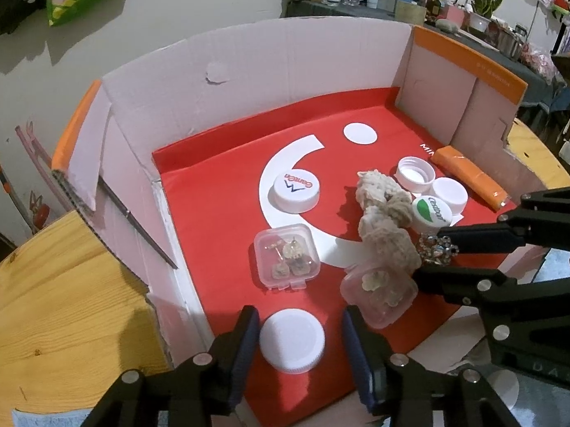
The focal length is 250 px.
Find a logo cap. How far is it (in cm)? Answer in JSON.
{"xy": [295, 191], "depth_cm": 15.8}
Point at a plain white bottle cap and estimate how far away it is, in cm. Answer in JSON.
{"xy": [292, 345], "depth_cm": 11.0}
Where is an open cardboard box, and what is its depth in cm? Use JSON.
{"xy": [300, 66], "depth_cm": 16.3}
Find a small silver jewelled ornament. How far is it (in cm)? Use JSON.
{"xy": [437, 247], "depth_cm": 13.1}
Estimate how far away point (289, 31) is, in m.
0.13
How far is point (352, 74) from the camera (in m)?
0.19
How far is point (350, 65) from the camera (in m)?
0.18
